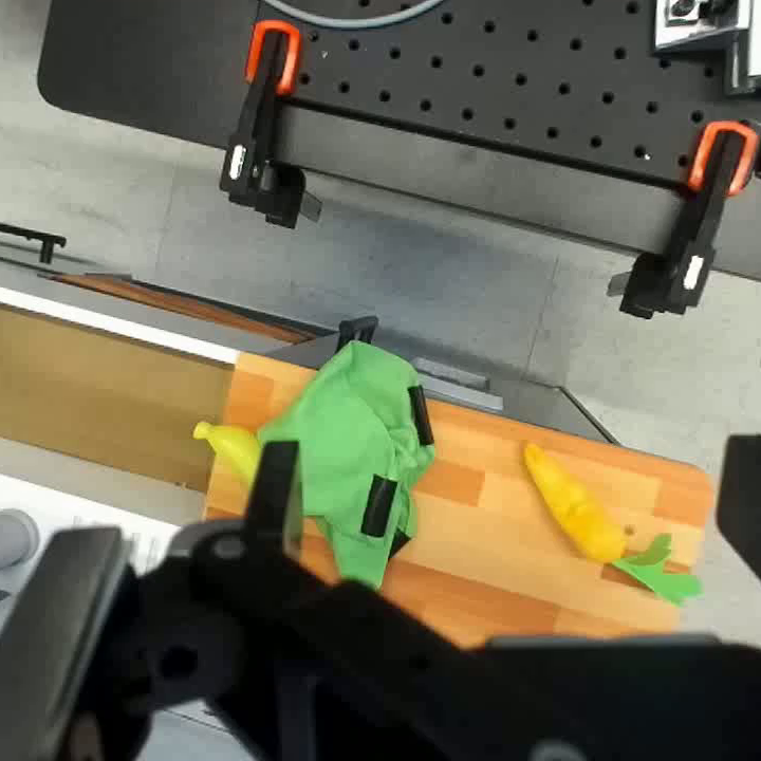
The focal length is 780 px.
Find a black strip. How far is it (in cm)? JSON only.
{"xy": [381, 487], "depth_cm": 57.8}
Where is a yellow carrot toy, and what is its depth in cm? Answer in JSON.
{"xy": [582, 519], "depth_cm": 57.5}
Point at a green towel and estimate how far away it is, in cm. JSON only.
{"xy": [348, 421], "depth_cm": 61.1}
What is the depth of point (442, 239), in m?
1.16
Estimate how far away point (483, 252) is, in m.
1.15
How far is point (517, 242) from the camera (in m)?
1.14
